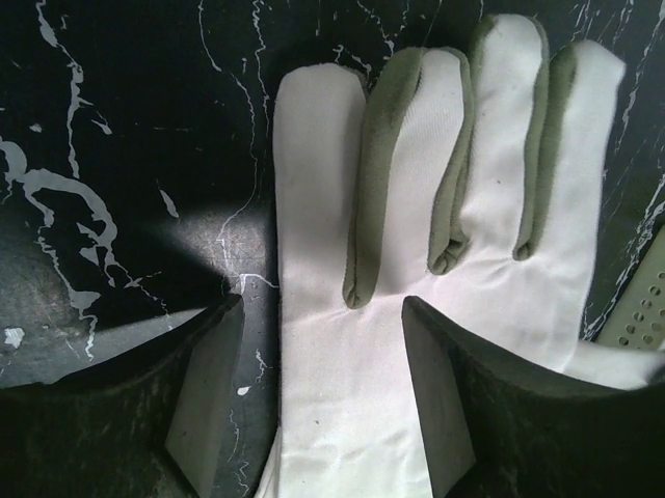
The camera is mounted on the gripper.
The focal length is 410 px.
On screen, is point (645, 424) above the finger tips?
no
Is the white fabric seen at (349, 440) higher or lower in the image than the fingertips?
lower
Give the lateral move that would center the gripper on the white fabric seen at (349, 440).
0.5 in right
